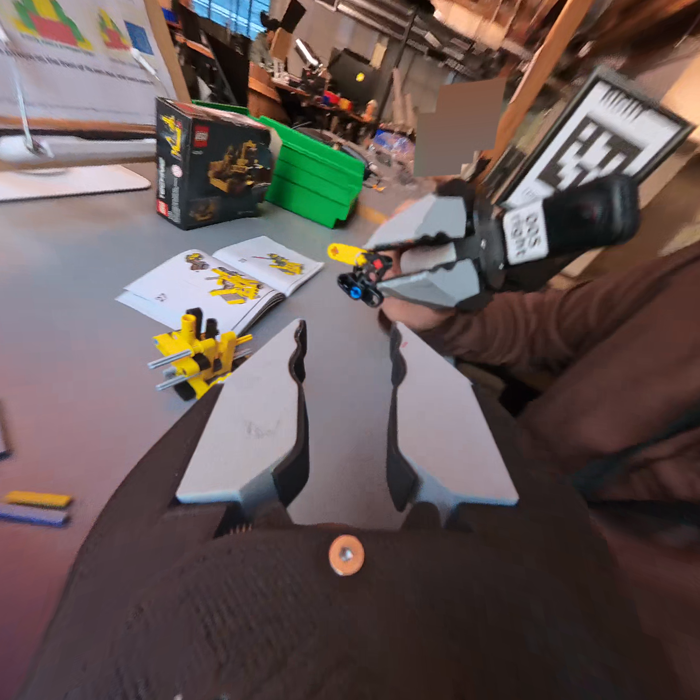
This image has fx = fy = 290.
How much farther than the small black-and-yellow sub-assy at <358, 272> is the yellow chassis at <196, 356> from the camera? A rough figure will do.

51 mm

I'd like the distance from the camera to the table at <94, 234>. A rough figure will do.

297 mm

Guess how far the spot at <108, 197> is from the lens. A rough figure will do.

361 mm

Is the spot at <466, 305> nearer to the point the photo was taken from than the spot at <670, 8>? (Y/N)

Y

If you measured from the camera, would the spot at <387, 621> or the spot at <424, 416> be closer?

the spot at <387, 621>

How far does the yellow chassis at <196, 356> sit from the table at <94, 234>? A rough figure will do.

223 mm

